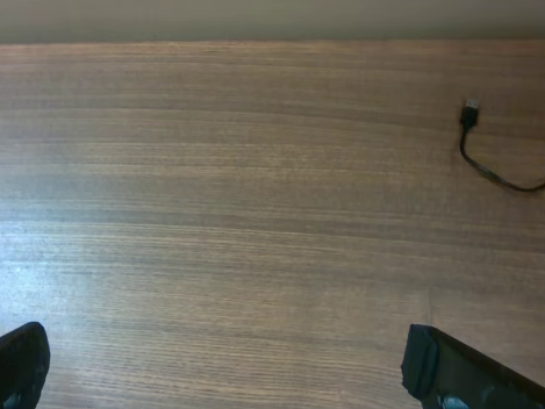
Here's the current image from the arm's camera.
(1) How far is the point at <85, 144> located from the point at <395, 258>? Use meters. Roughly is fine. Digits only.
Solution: 0.34
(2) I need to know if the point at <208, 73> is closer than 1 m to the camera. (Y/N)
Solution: Y.
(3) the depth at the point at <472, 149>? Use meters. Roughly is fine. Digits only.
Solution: 0.41
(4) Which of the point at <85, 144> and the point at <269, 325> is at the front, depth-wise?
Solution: point at <269, 325>
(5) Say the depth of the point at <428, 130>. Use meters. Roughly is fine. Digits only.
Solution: 0.41
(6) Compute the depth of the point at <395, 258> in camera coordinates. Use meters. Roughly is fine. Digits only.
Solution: 0.36
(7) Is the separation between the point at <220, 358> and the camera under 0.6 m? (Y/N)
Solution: Y.
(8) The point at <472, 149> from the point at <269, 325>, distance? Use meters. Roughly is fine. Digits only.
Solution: 0.27
